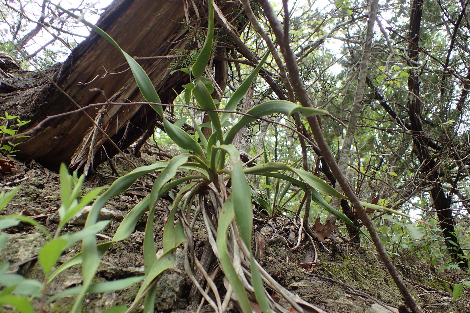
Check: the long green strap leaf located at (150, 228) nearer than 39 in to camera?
Yes

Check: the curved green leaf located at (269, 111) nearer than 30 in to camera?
Yes

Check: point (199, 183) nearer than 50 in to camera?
Yes

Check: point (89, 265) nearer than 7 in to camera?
No

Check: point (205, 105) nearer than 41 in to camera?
Yes

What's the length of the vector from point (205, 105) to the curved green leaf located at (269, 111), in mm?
Roughly 110 mm

